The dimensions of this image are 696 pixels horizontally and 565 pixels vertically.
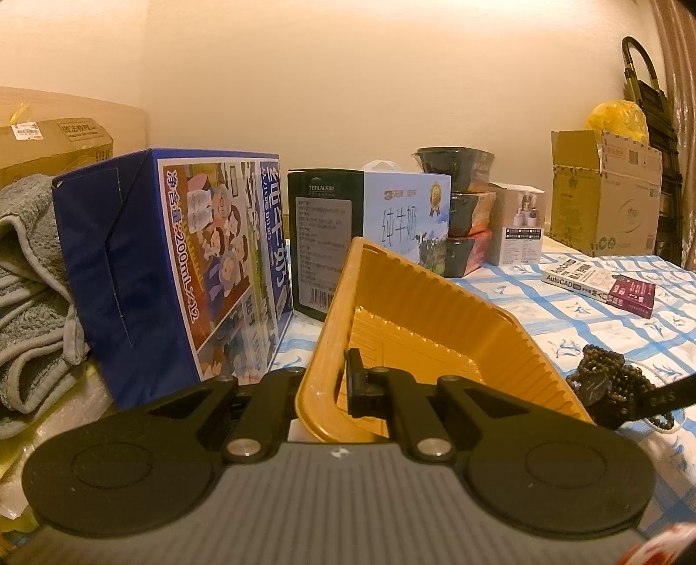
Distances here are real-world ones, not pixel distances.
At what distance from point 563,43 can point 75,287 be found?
71.56 inches

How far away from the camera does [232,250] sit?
23.7cm

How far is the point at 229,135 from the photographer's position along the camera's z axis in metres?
1.13

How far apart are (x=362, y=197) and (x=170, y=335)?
0.818 feet

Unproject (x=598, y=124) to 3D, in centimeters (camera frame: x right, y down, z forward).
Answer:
(117.2, -67.8, 98.5)

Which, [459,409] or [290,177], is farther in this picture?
[290,177]

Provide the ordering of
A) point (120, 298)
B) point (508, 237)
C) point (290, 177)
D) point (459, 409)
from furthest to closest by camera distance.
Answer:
point (508, 237) > point (290, 177) > point (120, 298) > point (459, 409)

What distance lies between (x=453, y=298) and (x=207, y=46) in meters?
1.32

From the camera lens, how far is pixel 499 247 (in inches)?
26.21

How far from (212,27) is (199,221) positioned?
4.301 ft

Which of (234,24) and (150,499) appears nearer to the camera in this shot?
(150,499)

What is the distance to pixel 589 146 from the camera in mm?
721

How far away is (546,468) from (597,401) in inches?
10.85

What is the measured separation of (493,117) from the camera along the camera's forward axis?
1.10m

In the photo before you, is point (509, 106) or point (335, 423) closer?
point (335, 423)

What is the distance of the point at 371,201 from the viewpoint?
0.36m

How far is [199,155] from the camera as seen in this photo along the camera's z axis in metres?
0.18

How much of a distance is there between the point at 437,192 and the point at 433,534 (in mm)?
514

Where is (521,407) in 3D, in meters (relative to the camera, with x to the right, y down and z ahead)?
(0.048, 0.034, 0.070)

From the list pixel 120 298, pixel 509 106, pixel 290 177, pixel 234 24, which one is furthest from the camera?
pixel 509 106

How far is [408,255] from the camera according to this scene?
1.492 feet

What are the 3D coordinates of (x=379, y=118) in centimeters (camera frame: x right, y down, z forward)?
(15.6, -58.9, 112.0)

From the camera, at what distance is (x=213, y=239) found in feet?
0.68
